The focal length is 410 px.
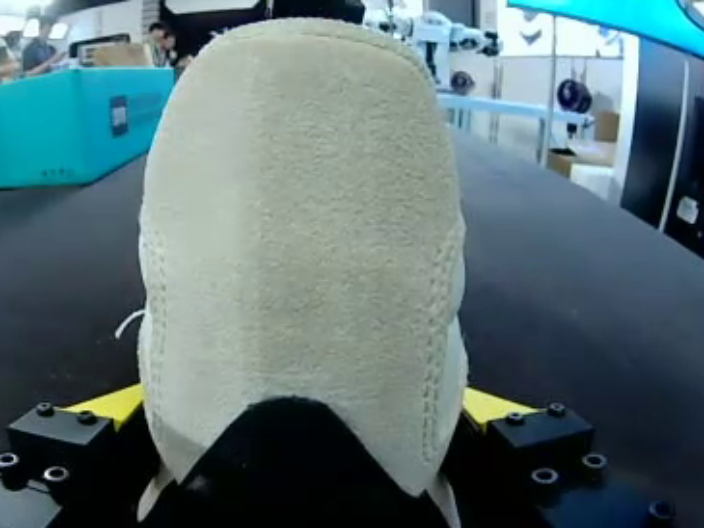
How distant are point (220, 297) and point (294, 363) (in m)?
0.015

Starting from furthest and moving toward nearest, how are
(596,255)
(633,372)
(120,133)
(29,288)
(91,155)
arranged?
(120,133)
(91,155)
(596,255)
(29,288)
(633,372)

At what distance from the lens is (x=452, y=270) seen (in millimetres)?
69

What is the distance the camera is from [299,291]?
0.200 feet

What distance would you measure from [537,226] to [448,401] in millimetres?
317

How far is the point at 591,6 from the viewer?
1.059 metres

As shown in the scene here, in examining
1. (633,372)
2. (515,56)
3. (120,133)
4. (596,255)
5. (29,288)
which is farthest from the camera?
(515,56)

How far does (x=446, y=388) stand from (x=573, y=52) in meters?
4.053

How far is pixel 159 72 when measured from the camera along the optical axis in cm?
58.4

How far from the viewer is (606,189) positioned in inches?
68.46

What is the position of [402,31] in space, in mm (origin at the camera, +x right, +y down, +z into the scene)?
(382, -1565, 2449)

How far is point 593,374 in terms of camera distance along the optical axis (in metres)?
0.167

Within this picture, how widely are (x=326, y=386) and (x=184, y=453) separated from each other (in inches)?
1.26

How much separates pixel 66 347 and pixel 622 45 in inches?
143.64

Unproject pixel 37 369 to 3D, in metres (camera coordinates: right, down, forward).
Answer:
(-0.139, 0.051, 0.139)

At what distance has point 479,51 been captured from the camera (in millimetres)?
2682

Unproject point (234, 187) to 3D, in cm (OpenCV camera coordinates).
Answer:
(-1.8, -1.2, 6.0)

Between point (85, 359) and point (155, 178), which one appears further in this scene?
point (85, 359)

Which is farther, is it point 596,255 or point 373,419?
point 596,255

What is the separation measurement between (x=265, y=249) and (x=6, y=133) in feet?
1.708

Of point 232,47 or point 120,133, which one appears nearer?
point 232,47

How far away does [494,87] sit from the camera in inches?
180.23

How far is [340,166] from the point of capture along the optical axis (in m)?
0.059
